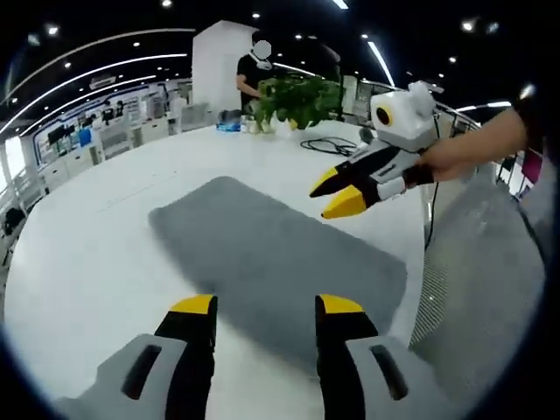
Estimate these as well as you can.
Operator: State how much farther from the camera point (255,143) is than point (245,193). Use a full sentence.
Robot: Point (255,143) sits deeper in the scene than point (245,193), by 32.7 centimeters.
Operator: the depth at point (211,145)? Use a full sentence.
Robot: The camera depth at point (211,145) is 65.9 centimeters.
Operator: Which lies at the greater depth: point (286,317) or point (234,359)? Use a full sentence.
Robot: Of the two, point (286,317) and point (234,359), the farther is point (286,317).
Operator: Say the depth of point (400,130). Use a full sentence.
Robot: The distance between the camera and point (400,130) comes out to 15.7 centimeters.
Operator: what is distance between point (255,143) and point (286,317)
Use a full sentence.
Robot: Between point (255,143) and point (286,317), the distance is 64.6 centimeters.
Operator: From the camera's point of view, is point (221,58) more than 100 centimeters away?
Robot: Yes
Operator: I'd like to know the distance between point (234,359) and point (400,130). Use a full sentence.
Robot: From point (234,359) to point (400,130) it is 28.6 centimeters.
